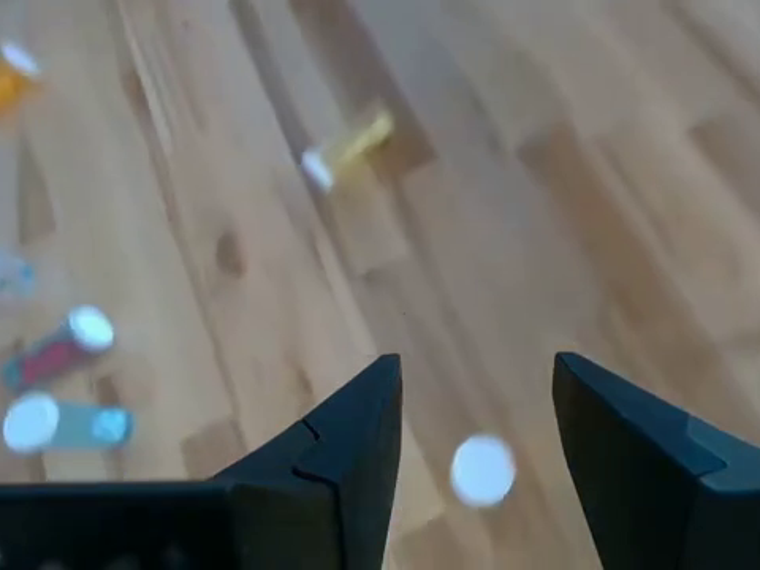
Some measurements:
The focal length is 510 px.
Relative to the hand, does the white cap at pixel (35, 414) fall on the left or right? -> left
Looking at this photo, what's the depth of the white cap at pixel (35, 414)? -> 262 millimetres
To aim straight at the white cap at pixel (35, 414), how far up or down in the gripper's own frame should the gripper travel? -> 98 millimetres down
